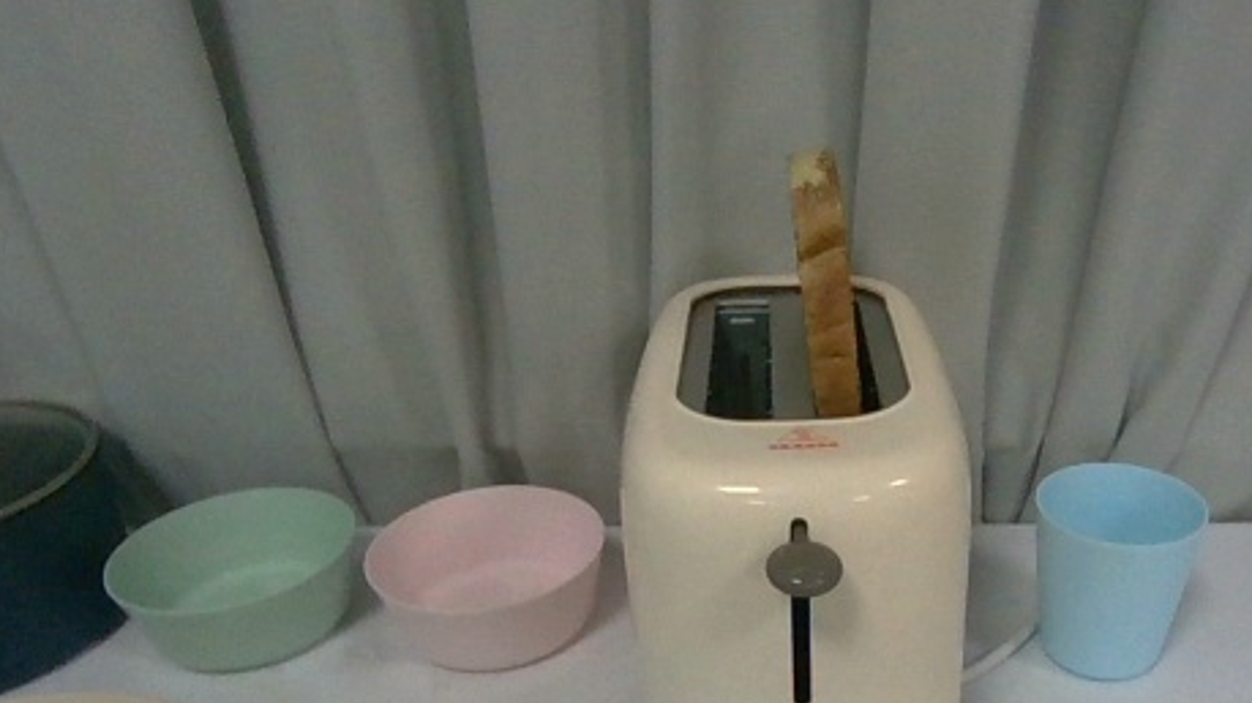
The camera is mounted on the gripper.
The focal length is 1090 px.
Prompt: A puck slides from the blue cup horizontally toward the right border of the image. Will it go over the image's central vertical line?
Response: no

Prompt: Would pulling the blue cup toward the toaster mean dragging it to the left in the image?
Response: yes

